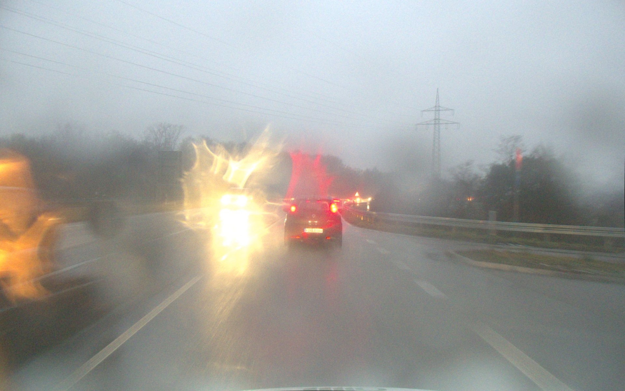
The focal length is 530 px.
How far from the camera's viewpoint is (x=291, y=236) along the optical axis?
13719mm

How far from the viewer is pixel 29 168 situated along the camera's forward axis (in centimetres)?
4966

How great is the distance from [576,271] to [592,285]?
49cm

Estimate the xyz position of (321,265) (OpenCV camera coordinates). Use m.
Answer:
(0.11, 1.81, 13.67)

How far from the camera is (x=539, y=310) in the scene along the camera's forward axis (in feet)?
24.0

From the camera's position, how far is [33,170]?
163 feet

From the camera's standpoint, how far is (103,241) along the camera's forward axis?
8.17 metres

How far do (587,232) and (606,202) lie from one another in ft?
14.5

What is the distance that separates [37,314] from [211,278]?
3.79 m

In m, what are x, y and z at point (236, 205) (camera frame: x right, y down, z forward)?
(-7.27, 1.12, 47.10)

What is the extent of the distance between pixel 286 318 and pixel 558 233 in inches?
599

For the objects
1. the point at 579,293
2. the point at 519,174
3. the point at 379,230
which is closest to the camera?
the point at 579,293

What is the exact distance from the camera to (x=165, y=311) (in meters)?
6.74

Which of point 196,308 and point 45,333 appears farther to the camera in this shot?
point 196,308

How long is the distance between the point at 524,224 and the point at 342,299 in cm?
1399

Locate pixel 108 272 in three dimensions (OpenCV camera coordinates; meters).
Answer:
(-3.23, 1.18, 8.10)

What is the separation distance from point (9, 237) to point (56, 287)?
4.38m

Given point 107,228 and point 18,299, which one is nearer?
point 18,299

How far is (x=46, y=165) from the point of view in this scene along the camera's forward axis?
163ft

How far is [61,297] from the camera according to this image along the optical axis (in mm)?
6173

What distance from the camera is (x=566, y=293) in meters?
8.99

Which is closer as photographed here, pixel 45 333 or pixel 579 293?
pixel 45 333

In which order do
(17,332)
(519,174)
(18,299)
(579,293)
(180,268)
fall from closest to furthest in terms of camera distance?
(17,332), (18,299), (579,293), (180,268), (519,174)
